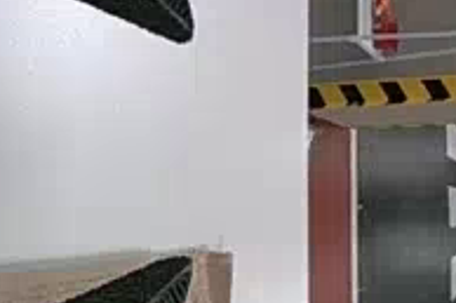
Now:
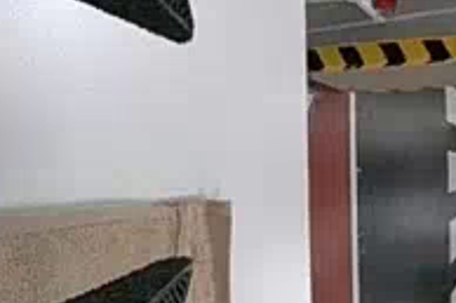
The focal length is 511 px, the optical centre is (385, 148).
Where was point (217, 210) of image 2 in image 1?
[219, 261]
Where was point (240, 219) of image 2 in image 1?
[236, 266]
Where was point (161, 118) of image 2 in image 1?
[161, 171]
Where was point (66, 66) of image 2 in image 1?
[74, 126]
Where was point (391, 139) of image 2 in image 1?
[392, 174]
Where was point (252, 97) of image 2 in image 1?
[250, 146]
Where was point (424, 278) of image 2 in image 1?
out of view
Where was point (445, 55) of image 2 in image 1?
[445, 94]
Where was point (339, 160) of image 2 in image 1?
[339, 197]
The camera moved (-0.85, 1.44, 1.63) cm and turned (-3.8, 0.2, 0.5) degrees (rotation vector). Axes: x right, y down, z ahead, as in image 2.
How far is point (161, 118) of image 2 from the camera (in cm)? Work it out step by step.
Same point in image 1: (161, 171)
Lens distortion: small
With the camera's turn undone = (161, 171) rotated by (3.8, -0.2, -0.5) degrees = (159, 139)
Disparity in y = 139 - 118 = 21 px
Pixels from centre = 139 - 148 = -9 px
Depth = (focal length × move down - pixels from centre × move ahead) / disparity = (511 × 1.44 - (-9) × 1.63) / 21 = (735.84 - (-14.67)) / 21 = 750.51 / 21 = 35.7 cm
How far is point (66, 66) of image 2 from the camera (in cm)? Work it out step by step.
Same point in image 1: (74, 126)
Lens distortion: small
With the camera's turn undone = (74, 126) rotated by (3.8, -0.2, -0.5) degrees = (70, 95)
Disparity in y = 95 - 66 = 29 px
Pixels from centre = 95 - 148 = -53 px
Depth = (focal length × move down - pixels from centre × move ahead) / disparity = (511 × 1.44 - (-53) × 1.63) / 29 = (735.84 - (-86.39)) / 29 = 822.23 / 29 = 28.4 cm
